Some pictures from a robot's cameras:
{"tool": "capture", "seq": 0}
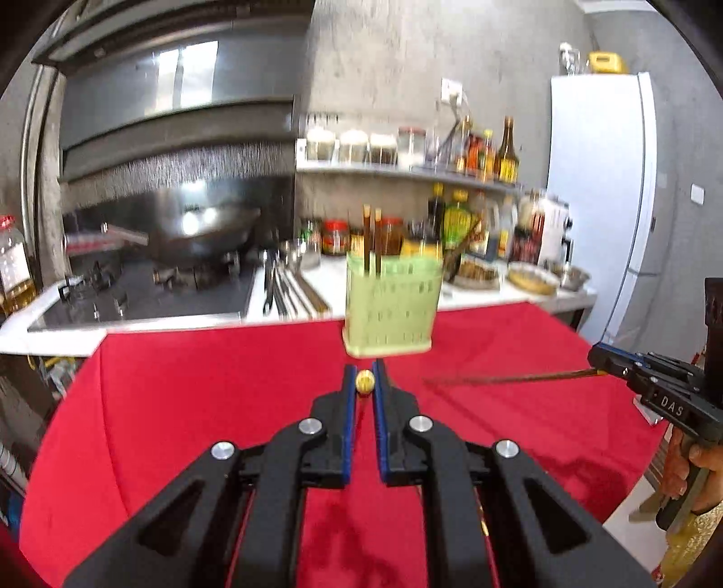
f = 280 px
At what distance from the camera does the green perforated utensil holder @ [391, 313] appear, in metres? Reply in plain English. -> Maybe 0.399 meters.
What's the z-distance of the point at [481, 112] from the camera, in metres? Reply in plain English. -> The point at [481, 112] sits about 0.794 meters away.
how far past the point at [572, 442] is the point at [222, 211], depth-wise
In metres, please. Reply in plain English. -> Estimated 0.458 meters.
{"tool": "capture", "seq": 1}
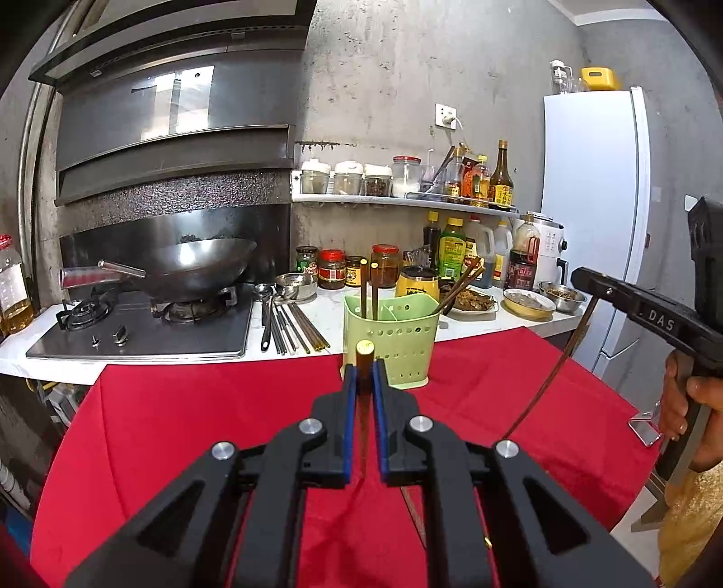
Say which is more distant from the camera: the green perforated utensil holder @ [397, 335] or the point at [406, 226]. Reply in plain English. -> Looks like the point at [406, 226].
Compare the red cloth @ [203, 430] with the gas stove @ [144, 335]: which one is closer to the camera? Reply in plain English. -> the red cloth
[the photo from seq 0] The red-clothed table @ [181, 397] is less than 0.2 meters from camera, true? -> no
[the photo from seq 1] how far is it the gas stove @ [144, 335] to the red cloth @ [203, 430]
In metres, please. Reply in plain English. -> They're about 0.348 meters apart.
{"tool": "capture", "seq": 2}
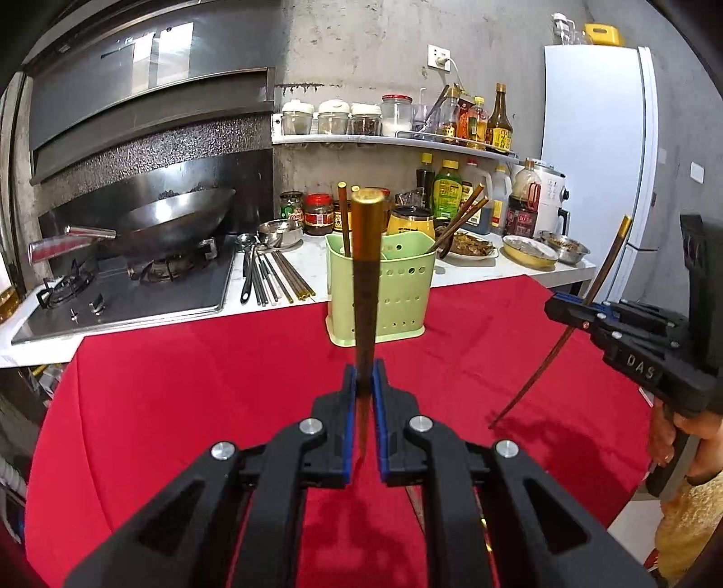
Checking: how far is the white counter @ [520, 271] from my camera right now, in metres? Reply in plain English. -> It's roughly 0.638 meters from the lens.
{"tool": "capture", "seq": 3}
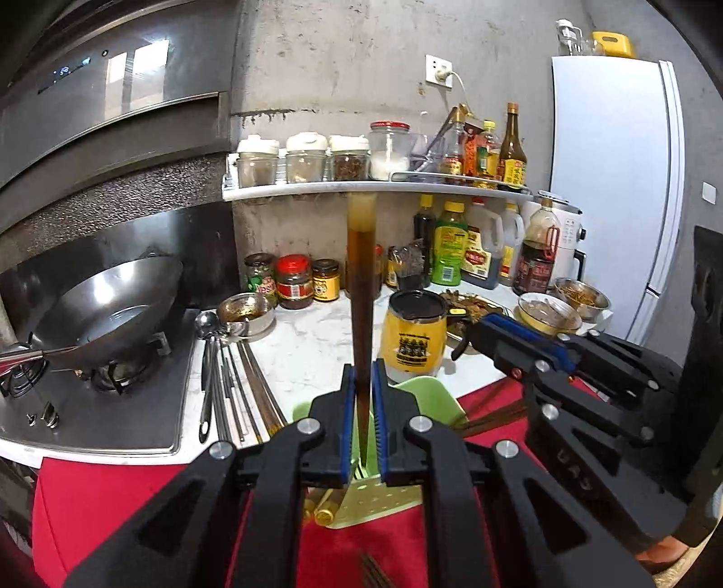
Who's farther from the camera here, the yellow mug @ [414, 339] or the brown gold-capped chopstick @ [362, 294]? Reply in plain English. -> The farther one is the yellow mug.
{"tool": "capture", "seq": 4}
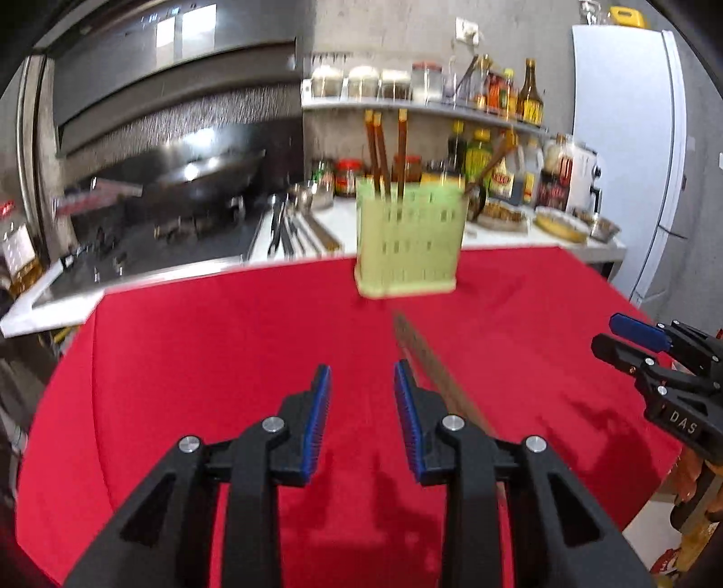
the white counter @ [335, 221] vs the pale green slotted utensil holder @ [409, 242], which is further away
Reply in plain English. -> The white counter, it's more distant.
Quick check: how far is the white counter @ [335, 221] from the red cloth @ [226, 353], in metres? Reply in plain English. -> Around 0.421 meters.
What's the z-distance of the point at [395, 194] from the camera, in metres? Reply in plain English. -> I'd say 0.304 meters.
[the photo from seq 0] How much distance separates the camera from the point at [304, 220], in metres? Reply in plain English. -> Depth: 0.802 meters.
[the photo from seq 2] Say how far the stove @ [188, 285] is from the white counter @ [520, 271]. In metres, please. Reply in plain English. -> Approximately 0.783 meters.
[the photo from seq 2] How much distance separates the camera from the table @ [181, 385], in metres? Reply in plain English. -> Depth: 0.292 meters.
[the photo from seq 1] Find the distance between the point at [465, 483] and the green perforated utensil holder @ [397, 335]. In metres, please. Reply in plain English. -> roughly 0.338 meters
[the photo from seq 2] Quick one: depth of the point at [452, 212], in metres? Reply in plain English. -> It's 0.868 meters away.
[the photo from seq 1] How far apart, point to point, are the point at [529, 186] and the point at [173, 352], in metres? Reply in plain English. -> About 1.392 meters, straight-line.
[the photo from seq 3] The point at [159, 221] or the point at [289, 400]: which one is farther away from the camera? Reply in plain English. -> The point at [159, 221] is further away.
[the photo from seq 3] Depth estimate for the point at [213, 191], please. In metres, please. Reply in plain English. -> The depth is 0.512 meters.
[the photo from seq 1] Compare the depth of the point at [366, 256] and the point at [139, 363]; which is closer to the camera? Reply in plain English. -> The point at [139, 363] is closest.
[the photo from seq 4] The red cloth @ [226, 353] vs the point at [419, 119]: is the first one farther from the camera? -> no
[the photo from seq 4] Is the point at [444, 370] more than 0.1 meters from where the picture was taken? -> yes
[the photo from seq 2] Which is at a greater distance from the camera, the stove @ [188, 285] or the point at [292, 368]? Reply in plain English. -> The stove @ [188, 285] is further away.
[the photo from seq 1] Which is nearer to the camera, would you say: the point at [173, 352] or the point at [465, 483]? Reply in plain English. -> The point at [465, 483] is closer to the camera.
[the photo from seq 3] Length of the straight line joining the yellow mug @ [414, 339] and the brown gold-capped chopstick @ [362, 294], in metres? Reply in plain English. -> Just about 0.317 meters.
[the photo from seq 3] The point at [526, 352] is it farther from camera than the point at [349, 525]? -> no
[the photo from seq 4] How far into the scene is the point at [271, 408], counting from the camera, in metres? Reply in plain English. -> It's 0.226 meters away.
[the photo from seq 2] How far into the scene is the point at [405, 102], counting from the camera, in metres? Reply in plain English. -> Roughly 0.614 meters from the viewpoint.
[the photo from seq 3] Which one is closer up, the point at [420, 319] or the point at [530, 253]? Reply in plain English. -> The point at [420, 319] is closer to the camera.
